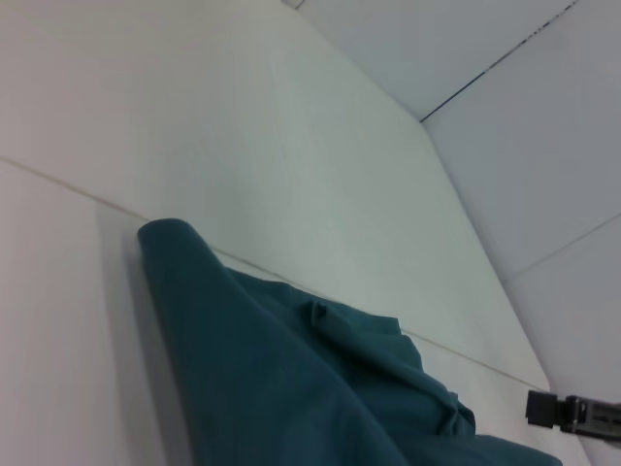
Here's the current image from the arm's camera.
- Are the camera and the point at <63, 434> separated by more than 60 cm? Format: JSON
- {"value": false}
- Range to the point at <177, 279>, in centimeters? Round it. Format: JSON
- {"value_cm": 33}
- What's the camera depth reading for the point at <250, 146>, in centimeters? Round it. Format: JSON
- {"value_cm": 55}
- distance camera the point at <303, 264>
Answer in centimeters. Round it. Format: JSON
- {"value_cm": 50}
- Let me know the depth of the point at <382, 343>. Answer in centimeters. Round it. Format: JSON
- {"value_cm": 49}
